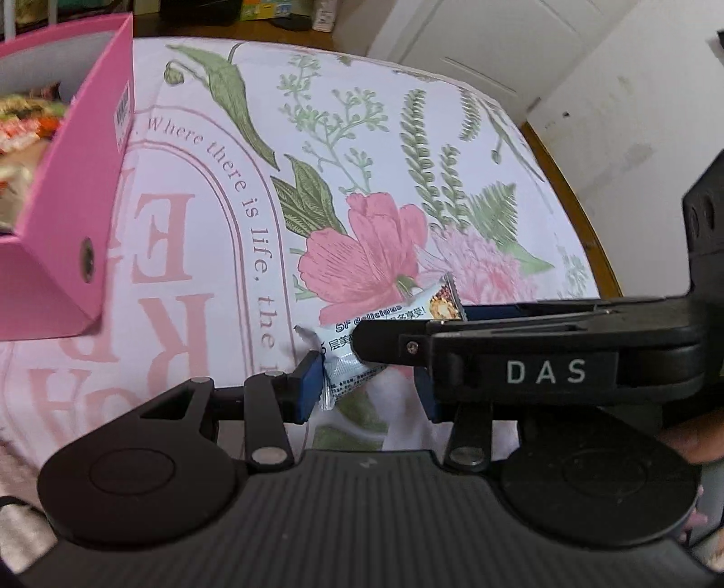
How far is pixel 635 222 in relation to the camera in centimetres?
111.1

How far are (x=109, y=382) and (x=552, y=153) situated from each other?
186.0cm

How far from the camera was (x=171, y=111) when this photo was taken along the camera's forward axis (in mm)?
243

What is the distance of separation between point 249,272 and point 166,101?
201 mm

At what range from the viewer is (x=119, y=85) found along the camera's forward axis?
154 mm

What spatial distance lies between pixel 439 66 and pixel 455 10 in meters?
0.280

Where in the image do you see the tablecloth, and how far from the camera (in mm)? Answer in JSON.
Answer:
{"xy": [362, 136], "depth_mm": 325}

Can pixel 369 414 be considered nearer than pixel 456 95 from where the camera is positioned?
Yes

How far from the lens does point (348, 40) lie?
3.983 feet

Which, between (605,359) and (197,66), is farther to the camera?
(197,66)

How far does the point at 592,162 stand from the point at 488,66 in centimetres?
66.1

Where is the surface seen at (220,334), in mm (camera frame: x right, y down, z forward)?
(-86, 32, 185)

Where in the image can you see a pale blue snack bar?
[384, 317]

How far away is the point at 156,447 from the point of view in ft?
0.179

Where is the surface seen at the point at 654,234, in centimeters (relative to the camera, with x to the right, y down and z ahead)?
(122.4, -19.2, 102.9)

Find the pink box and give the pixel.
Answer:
(68,226)

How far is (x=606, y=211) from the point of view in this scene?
124.2 cm

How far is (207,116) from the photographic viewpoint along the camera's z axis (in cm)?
25.6

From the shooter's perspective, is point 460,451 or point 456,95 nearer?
point 460,451

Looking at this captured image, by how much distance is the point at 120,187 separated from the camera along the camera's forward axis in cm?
19.8
